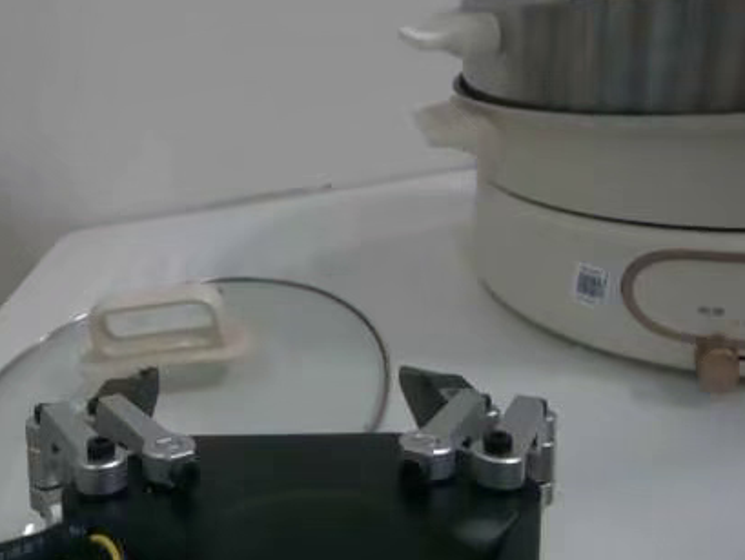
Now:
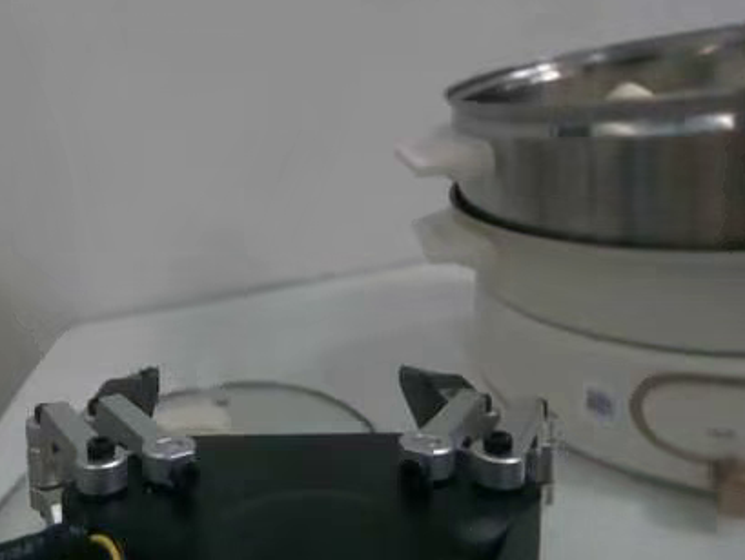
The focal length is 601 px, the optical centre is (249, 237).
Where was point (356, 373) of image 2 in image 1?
[351, 272]
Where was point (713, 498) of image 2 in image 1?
[694, 376]
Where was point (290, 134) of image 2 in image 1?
[297, 37]
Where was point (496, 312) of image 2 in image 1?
[494, 201]
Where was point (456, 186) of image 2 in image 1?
[461, 76]
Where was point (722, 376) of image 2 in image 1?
[718, 251]
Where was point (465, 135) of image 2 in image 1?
[471, 12]
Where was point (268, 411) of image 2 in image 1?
[261, 303]
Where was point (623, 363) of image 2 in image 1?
[617, 244]
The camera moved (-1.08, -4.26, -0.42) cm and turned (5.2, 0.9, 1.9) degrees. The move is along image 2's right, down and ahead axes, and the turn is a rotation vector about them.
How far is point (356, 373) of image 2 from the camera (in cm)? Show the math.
In image 1: (351, 272)
Lens distortion: small
With the camera's turn undone = (351, 272) rotated by (-5.2, -0.9, -1.9) degrees = (344, 324)
Disparity in y = 324 - 373 = -49 px
Pixels from centre = 324 - 237 = 87 px
Depth = (focal length * move down - pixels from centre * move ahead) / disparity = (601 * (-4.26) - 87 * (-0.42)) / (-49) = (-2560.26 - (-36.54)) / (-49) = -2523.72 / (-49) = 51.5 cm
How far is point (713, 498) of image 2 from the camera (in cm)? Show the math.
In image 1: (694, 376)
Lens distortion: small
With the camera's turn undone = (694, 376) rotated by (-5.2, -0.9, -1.9) degrees = (695, 418)
Disparity in y = 418 - 498 = -80 px
Pixels from centre = 418 - 237 = 181 px
Depth = (focal length * move down - pixels from centre * move ahead) / disparity = (601 * (-4.26) - 181 * (-0.42)) / (-80) = (-2560.26 - (-76.02)) / (-80) = -2484.24 / (-80) = 31.1 cm
